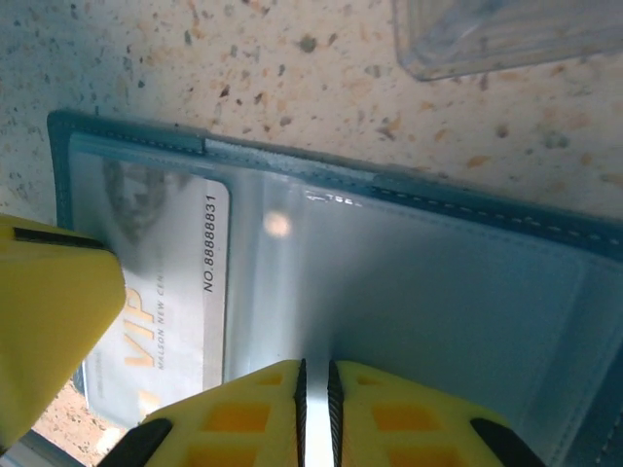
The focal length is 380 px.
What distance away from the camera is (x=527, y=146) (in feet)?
0.22

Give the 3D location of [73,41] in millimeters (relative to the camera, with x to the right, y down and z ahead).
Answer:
(-65, -54, 103)

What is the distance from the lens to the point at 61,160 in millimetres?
116

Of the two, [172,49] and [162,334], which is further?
[162,334]

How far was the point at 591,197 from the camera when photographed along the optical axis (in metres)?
0.07

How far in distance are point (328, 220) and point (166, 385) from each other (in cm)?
7.7

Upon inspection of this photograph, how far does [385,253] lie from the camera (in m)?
0.08

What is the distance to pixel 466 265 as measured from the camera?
76 millimetres

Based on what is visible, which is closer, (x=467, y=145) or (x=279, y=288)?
(x=467, y=145)

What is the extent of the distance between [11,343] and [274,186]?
0.06 meters

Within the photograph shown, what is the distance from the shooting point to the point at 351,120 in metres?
0.08

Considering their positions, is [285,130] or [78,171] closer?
[285,130]

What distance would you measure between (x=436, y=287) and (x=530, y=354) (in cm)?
2.2

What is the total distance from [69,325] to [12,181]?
0.08m

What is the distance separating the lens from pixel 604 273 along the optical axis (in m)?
0.07

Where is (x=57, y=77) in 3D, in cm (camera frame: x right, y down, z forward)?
(-7.4, -4.6, 10.9)

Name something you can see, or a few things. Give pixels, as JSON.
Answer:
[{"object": "clear plastic case", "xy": [505, 34]}]

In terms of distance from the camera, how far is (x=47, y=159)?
0.399 feet
